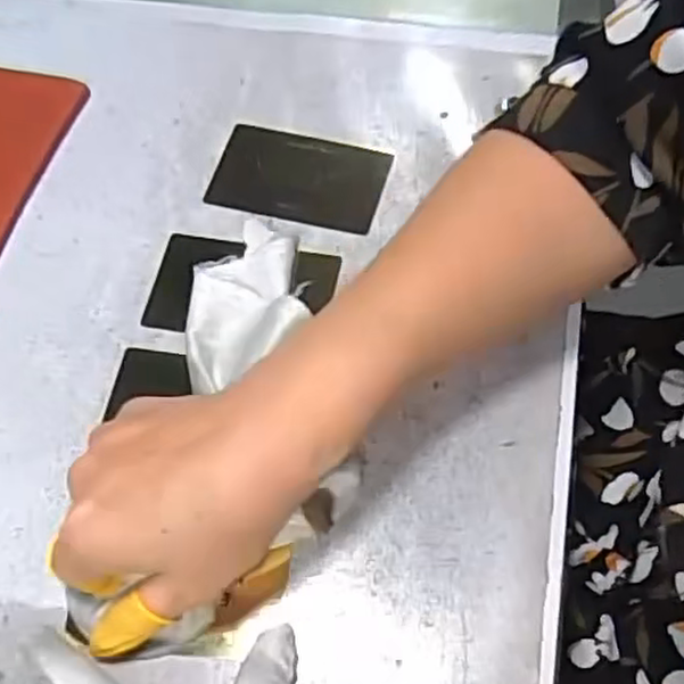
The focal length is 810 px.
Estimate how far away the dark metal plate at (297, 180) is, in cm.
40.2
